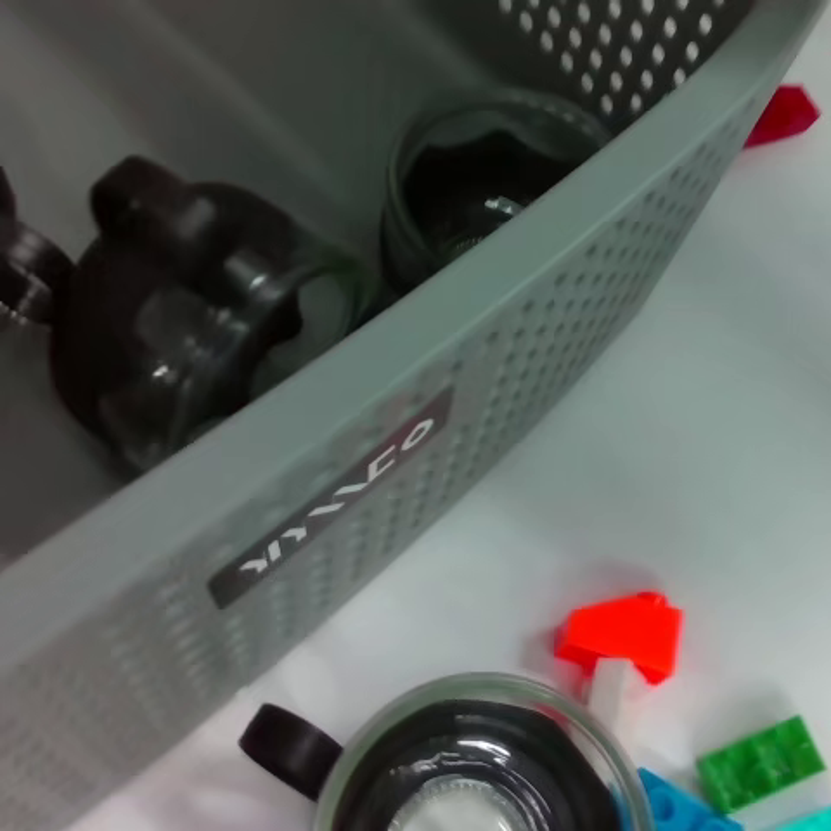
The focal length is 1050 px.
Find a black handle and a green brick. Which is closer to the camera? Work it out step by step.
Black handle: at (286, 745), depth: about 24.4 cm
Green brick: at (771, 760), depth: about 28.9 cm
Compare the depths: 24.4 < 28.9
Answer: black handle
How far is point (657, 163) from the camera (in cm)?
17.9
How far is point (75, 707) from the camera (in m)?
0.17
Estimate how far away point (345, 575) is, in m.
0.25
